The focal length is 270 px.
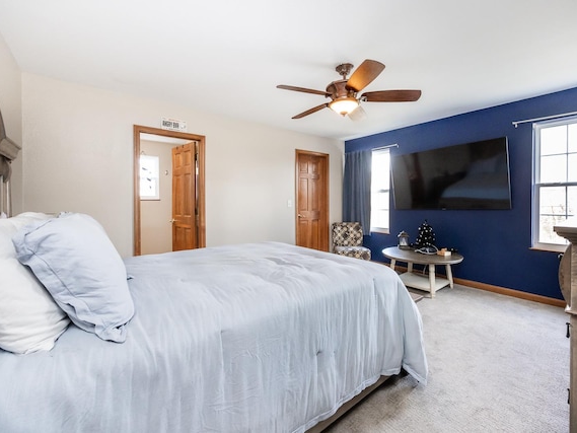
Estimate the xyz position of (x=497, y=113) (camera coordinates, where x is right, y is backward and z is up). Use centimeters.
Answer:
(273, -358, 135)

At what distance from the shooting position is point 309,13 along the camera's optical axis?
6.13 ft

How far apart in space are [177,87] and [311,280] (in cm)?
272

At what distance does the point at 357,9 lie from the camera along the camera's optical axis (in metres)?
1.84

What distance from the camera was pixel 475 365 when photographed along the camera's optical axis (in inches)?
80.7

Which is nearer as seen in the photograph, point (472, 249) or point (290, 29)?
point (290, 29)

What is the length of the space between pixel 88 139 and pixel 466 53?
12.6 ft

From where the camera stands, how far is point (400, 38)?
2133 millimetres

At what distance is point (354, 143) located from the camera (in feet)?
17.7

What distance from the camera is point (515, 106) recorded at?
343cm

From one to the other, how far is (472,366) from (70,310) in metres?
2.51

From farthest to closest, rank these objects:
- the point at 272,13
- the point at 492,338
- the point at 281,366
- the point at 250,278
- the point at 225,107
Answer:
1. the point at 225,107
2. the point at 492,338
3. the point at 272,13
4. the point at 250,278
5. the point at 281,366

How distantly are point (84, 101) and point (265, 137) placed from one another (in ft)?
7.71

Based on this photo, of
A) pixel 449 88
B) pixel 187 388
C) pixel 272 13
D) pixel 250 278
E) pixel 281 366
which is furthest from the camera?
pixel 449 88

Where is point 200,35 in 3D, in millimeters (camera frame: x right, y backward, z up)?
(-681, -2106, 1393)

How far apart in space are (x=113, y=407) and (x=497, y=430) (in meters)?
1.87

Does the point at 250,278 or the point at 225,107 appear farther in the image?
the point at 225,107

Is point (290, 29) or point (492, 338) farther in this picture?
point (492, 338)

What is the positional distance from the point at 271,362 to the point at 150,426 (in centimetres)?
49

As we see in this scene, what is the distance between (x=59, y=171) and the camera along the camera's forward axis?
2882 mm

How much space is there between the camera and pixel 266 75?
2.74 metres

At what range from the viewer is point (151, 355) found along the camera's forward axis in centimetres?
90

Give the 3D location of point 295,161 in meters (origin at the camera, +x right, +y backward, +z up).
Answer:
(0.12, -4.80, 0.96)
